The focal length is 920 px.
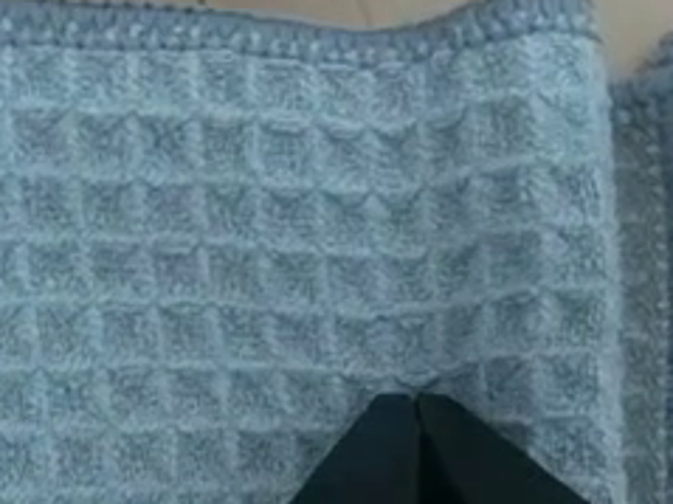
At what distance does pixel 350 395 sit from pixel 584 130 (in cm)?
4.2

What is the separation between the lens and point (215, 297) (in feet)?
0.361

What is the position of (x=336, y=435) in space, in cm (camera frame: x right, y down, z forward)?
(0.0, 2.3, 11.2)

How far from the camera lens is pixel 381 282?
4.41 inches

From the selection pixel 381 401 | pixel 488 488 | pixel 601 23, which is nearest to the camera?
pixel 488 488

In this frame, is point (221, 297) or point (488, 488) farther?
point (221, 297)

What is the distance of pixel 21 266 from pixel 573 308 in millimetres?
64

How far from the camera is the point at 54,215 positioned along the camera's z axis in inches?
4.24

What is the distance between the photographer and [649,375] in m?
0.116

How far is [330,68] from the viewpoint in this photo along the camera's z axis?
113mm

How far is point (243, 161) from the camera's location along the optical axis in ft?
0.365

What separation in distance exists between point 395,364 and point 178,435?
0.027 meters

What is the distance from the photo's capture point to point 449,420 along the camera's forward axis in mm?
96

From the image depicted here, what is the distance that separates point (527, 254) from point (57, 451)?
6.0 cm

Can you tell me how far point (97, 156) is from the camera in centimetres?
10.9

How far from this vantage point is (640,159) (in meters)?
0.122

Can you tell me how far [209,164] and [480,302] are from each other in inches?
1.43

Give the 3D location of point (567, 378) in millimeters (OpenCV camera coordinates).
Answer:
(27, 15, 105)

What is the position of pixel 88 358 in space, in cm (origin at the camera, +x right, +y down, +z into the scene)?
(-2.9, 1.3, 10.8)

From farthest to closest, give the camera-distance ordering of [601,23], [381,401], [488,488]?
[601,23] > [381,401] > [488,488]

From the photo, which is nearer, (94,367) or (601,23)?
(94,367)
